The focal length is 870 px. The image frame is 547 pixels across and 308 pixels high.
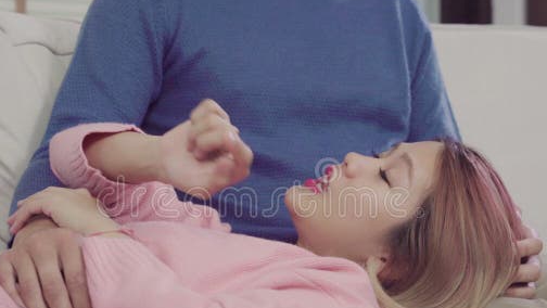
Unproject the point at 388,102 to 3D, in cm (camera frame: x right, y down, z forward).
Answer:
(19, -9, 147)

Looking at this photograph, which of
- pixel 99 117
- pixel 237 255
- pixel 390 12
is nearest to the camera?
pixel 237 255

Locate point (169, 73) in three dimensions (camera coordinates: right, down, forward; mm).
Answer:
(-163, -127, 1372)

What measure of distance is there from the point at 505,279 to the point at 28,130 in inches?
30.1

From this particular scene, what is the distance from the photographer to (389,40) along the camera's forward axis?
4.99 ft

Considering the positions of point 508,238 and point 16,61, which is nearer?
point 508,238

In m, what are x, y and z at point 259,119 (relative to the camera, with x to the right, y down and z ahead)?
(-0.02, -0.05, 1.38)

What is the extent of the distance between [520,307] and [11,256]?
617mm

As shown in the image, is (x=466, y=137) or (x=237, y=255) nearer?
(x=237, y=255)

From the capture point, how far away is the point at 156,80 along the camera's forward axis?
1.36 meters

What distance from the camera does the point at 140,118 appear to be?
1.32m

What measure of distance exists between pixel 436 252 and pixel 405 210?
7 centimetres

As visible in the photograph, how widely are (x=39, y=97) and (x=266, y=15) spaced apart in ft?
1.28

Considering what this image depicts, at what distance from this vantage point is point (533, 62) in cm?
185

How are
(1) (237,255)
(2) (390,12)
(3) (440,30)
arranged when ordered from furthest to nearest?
(3) (440,30), (2) (390,12), (1) (237,255)

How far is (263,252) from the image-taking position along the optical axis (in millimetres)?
1071

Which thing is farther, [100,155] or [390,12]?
[390,12]

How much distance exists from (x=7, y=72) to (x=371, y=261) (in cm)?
66

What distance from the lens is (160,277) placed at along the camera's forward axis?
3.05 feet

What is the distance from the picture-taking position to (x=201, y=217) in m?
1.25

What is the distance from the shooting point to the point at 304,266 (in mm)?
1068

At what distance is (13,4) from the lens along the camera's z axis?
3.25 meters

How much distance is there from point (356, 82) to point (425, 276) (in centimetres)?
40
